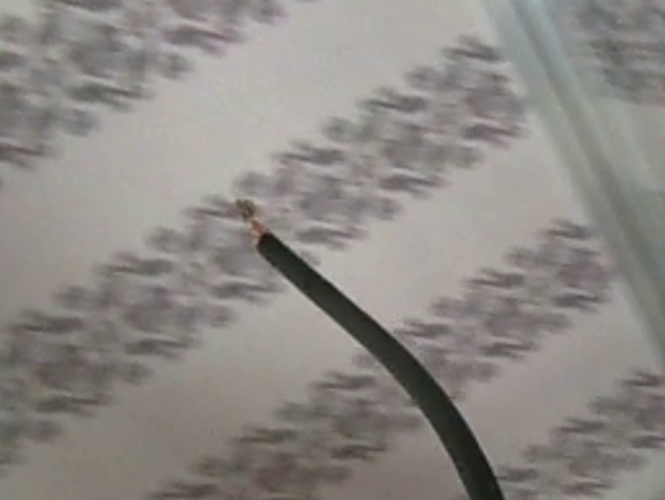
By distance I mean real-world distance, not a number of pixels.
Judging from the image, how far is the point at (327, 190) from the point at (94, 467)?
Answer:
About 21.7 cm
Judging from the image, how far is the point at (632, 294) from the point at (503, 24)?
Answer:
About 20.6 cm
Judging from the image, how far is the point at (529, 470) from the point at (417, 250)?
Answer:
About 18.4 cm
